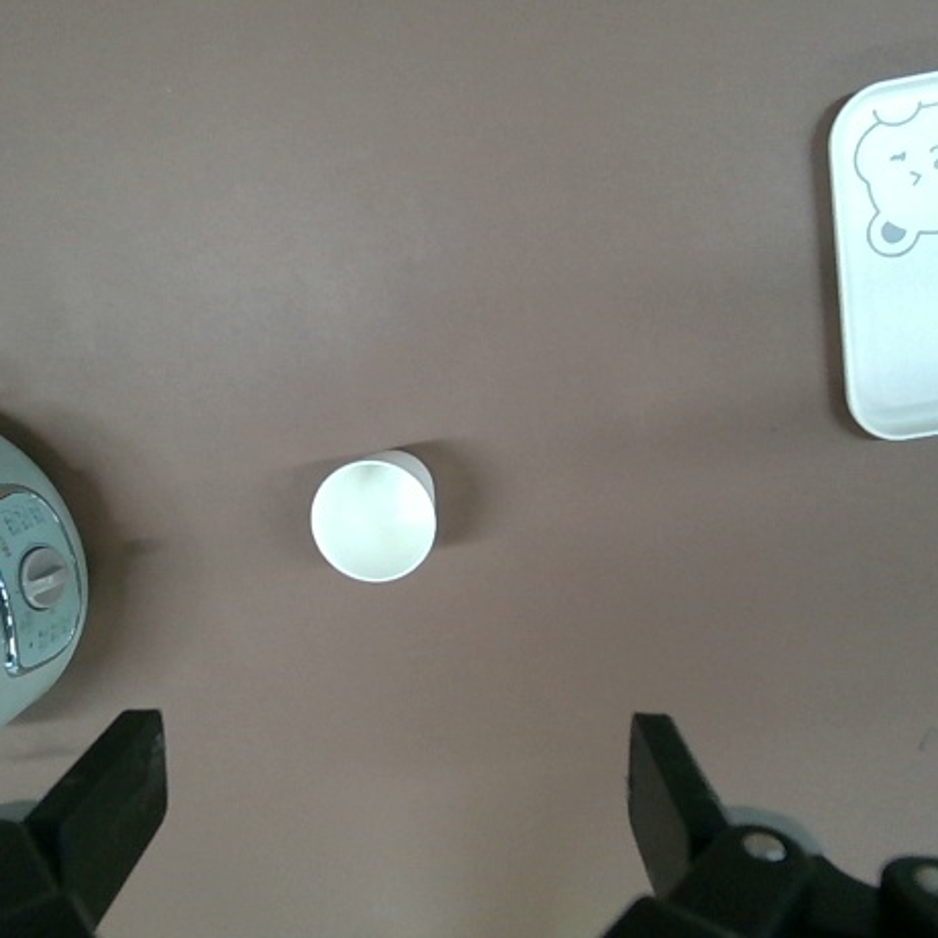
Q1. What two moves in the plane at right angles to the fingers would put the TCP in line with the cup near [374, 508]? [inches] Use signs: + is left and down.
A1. (+1.3, -0.1)

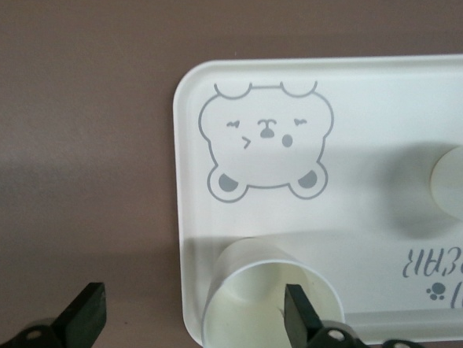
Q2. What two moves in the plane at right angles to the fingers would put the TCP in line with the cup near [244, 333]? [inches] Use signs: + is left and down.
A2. (-1.3, +2.0)

